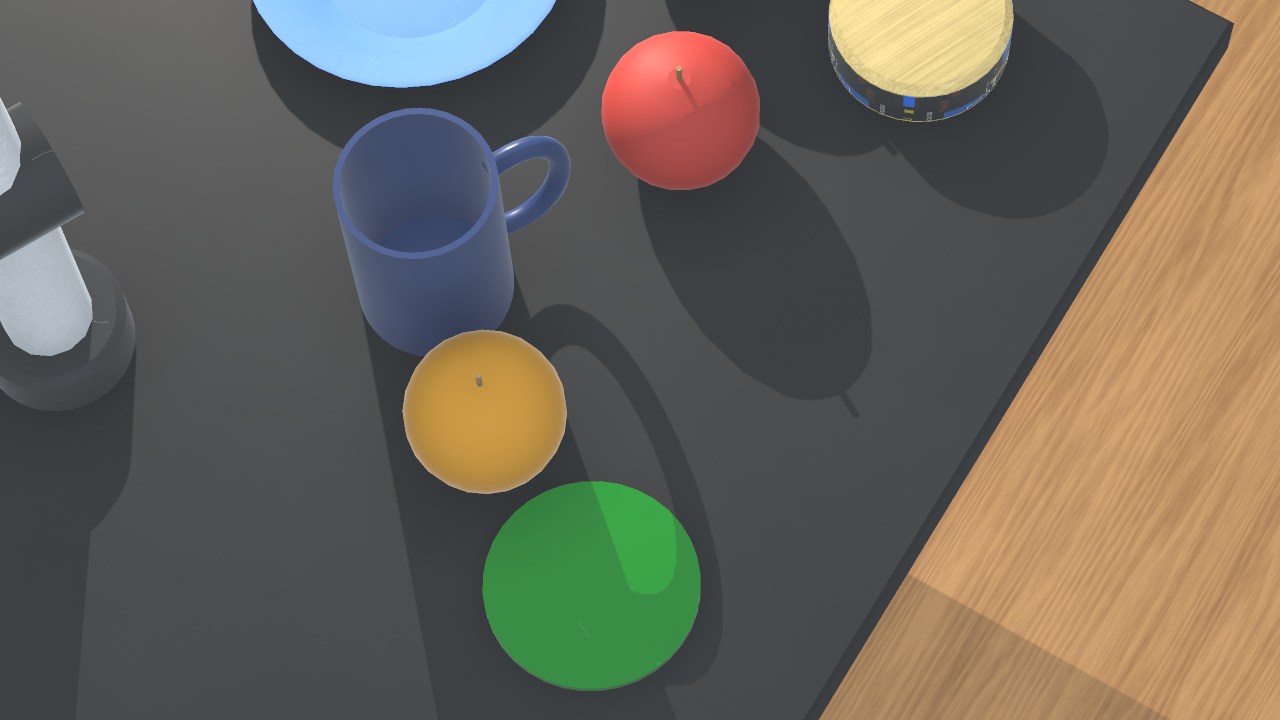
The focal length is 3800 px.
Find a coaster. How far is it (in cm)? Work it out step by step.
Position in the image: (591, 586)
Edges: (483, 586), (700, 586)
Span in pixels = 700 - 483 = 217 px
True span ≈ 9.6 cm
Distance from the camera = focal length × true span / span in pixels = 3800 × 9.6 / 217 = 168.1 cm
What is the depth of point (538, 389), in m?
1.658
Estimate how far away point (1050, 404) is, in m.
2.405
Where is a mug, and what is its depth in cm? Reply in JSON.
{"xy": [428, 207], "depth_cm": 174.1}
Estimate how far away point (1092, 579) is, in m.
2.361
